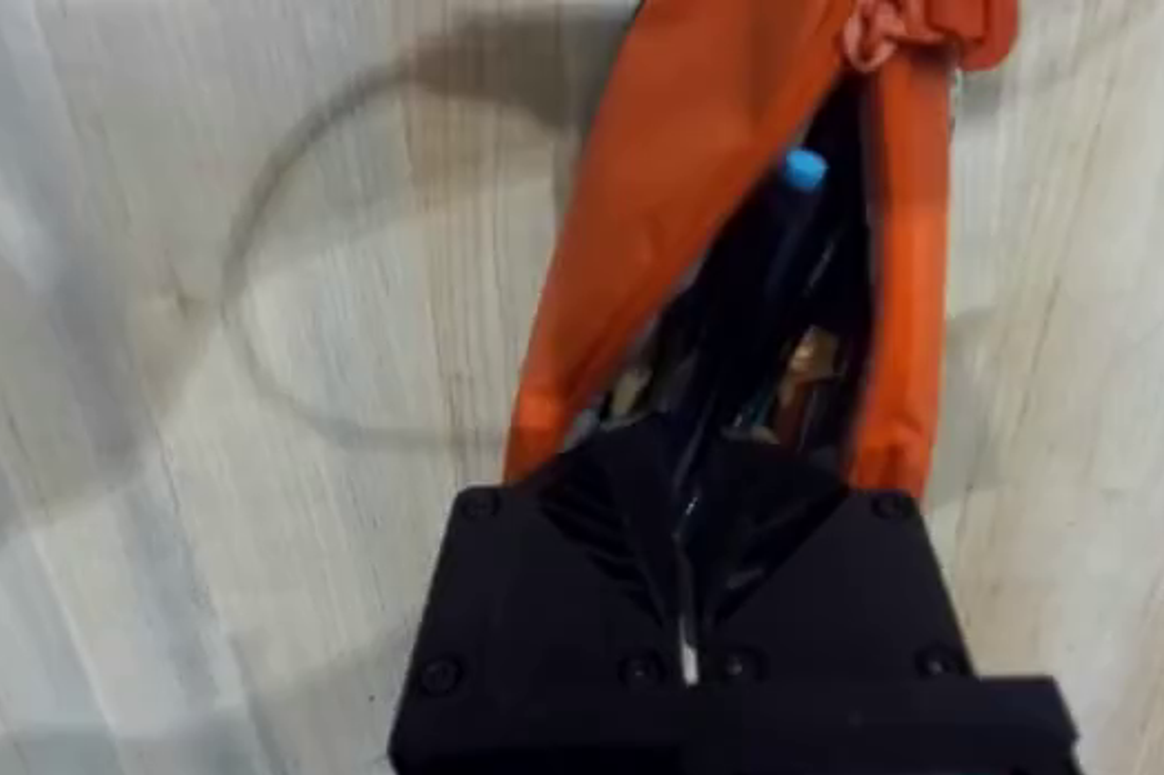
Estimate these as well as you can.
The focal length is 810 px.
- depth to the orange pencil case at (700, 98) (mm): 169
